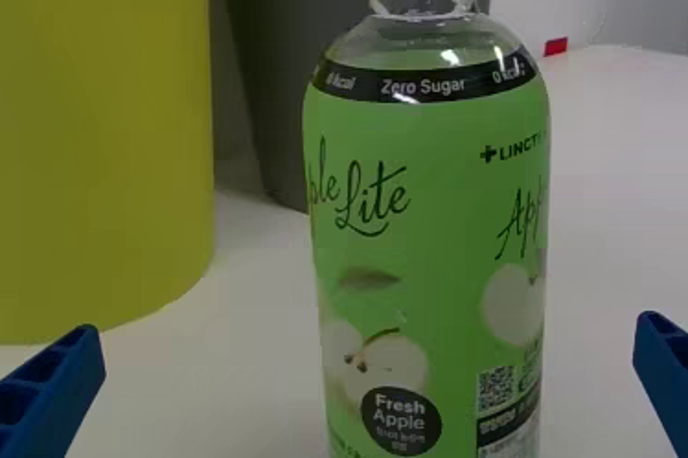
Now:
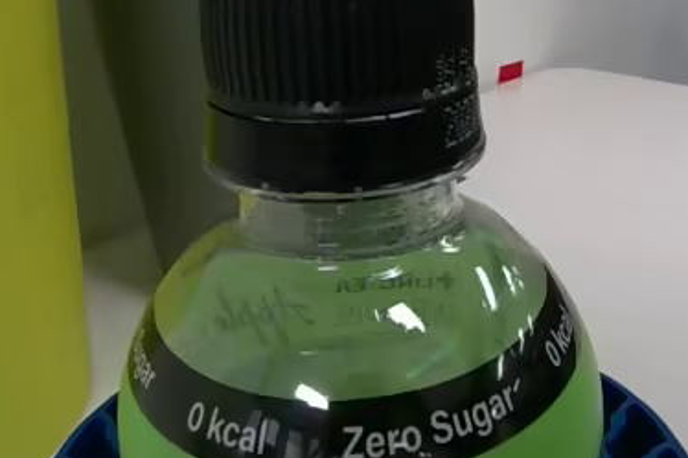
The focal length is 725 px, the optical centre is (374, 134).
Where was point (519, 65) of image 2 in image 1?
[564, 40]
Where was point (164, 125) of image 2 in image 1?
[275, 54]
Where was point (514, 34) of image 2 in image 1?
[561, 12]
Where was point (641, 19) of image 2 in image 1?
[683, 5]
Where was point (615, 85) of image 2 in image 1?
[652, 60]
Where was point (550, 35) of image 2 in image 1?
[595, 15]
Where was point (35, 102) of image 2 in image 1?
[197, 20]
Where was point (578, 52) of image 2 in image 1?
[621, 32]
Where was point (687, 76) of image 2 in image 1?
out of view
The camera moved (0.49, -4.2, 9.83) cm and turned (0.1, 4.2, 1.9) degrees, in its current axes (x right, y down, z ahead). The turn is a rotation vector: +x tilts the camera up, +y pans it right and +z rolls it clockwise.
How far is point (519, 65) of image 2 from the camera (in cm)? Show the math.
In image 1: (564, 40)
Lens distortion: small
Corrected for the turn = (564, 40) rotated by (-0.1, -4.2, -1.9) degrees = (505, 38)
Shift in y = 38 - 65 = -27 px
Pixels from centre = 38 - 134 = -96 px
Depth = (focal length * move down - pixels from centre * move ahead) / shift = (725 * (-4.2) - (-96) * 9.83) / (-27) = (-3045 - (-943.68)) / (-27) = -2101.32 / (-27) = 77.8 cm
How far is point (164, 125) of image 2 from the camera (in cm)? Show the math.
In image 1: (275, 54)
Lens distortion: small
Corrected for the turn = (275, 54) rotated by (-0.1, -4.2, -1.9) degrees = (218, 59)
Shift in y = 59 - 125 = -66 px
Pixels from centre = 59 - 134 = -75 px
Depth = (focal length * move down - pixels from centre * move ahead) / shift = (725 * (-4.2) - (-75) * 9.83) / (-66) = (-3045 - (-737.25)) / (-66) = -2307.75 / (-66) = 35.0 cm
